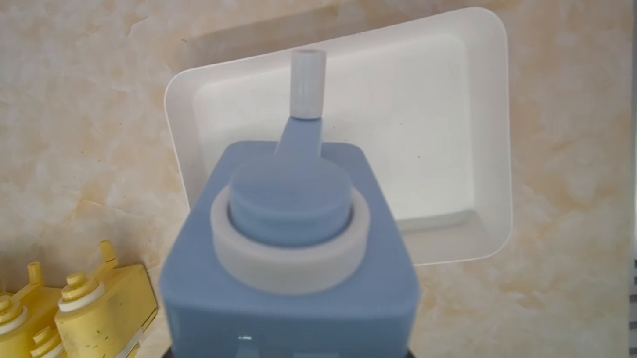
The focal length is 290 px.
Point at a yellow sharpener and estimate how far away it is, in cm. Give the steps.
Pixel: (106, 304)
Edges: (62, 288), (137, 341)
Size in the image = √((137 − 62)² + (341 − 288)²) = 92 px
Actual size ≈ 8.2 cm
Depth = focal length × actual size ÷ size in the image = 290 × 8.2 ÷ 92 = 25.8 cm
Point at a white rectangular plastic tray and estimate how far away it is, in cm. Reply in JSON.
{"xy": [417, 79], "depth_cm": 26.3}
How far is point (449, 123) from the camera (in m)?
0.268
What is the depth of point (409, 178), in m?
0.280
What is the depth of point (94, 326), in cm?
25.2
